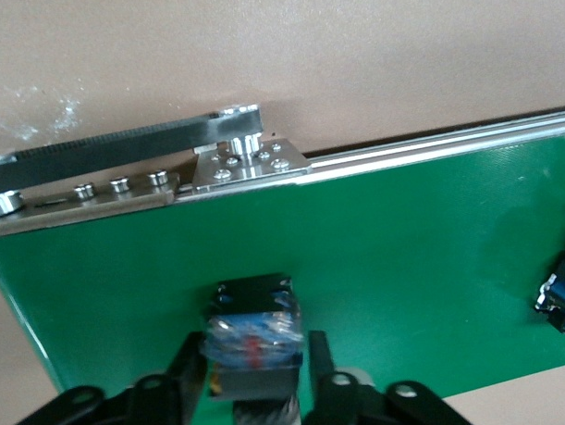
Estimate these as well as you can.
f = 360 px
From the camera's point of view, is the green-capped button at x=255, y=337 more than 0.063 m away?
yes

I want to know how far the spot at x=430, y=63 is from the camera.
Approximately 0.207 m.

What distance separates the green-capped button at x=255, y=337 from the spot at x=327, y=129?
approx 0.128 m

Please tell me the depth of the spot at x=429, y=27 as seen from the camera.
0.199 m.

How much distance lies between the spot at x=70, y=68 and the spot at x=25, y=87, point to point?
I'd say 0.024 m.

